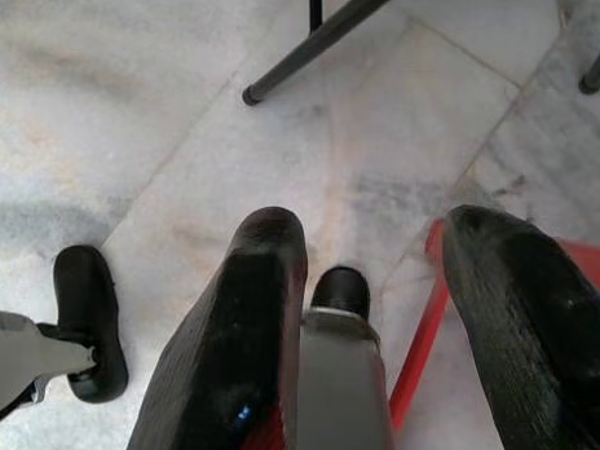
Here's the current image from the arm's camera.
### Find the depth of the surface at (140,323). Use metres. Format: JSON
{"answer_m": 0.671}

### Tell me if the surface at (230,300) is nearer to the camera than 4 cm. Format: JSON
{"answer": false}

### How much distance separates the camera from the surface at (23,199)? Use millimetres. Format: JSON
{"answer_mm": 691}

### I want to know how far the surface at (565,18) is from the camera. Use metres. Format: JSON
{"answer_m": 0.635}

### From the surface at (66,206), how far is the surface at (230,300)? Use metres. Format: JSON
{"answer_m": 0.686}

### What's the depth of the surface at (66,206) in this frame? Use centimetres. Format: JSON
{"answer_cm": 68.5}

